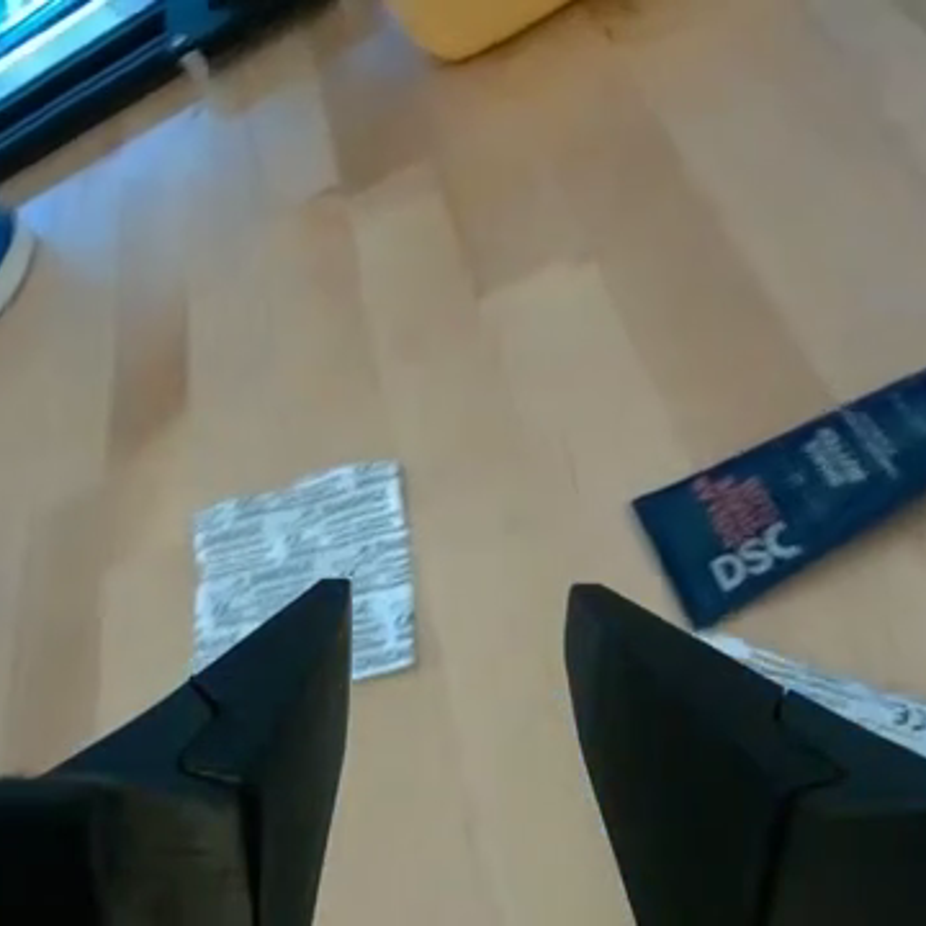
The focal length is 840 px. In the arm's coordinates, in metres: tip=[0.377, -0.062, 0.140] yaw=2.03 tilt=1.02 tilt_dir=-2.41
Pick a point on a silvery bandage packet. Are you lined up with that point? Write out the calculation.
Silvery bandage packet: at (312, 531)
Going straight down, the gripper lands at: (650, 834)
Offset right in the image ~ -0.103 m
Offset up in the image ~ 0.116 m
Image right, in the arm's axes = (cos(yaw), sin(yaw)) = (cos(2.03), sin(2.03)) = (-0.443, 0.896)
Image up, in the arm's axes = (-sin(yaw), cos(yaw)) = (-0.896, -0.443)
Move = offset right * image right + offset up * image up = -0.103 * (-0.443, 0.896) + 0.116 * (-0.896, -0.443) = (-0.058, -0.144) m
New position = tip + move = (0.377, -0.062) + (-0.058, -0.144) = (0.319, -0.206) m
Length of the move = sqrt((-0.058)**2 + (-0.144)**2) = 0.155 m
Lined up (within 0.02 m)? 0.155 >= 0.02, so no
